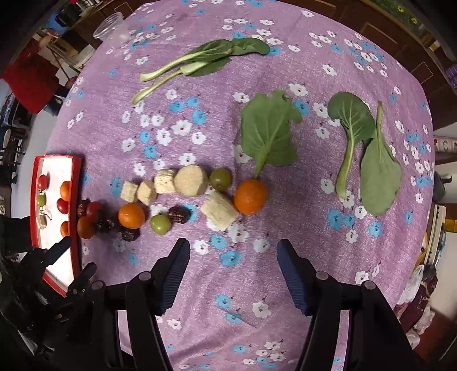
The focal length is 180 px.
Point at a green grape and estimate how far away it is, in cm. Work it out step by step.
Location: (219, 178)
Edge pixels: (220, 168), (220, 191)
Apparent size = 191 - 168 = 23 px
Actual size ≈ 2.5 cm
Depth = focal length · actual size / apparent size = 180 · 2.5 / 23 = 19.6 cm
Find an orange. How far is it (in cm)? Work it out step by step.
Location: (250, 199)
Edge pixels: (245, 214), (255, 179)
Apparent size = √((255 - 245)² + (214 - 179)²) = 36 px
Actual size ≈ 3.7 cm
Depth = focal length · actual size / apparent size = 180 · 3.7 / 36 = 18.5 cm
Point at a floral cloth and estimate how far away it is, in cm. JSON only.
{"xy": [234, 316], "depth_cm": 20.2}
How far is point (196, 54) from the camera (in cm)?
19.7
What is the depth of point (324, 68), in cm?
19.8
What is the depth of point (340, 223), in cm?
19.4
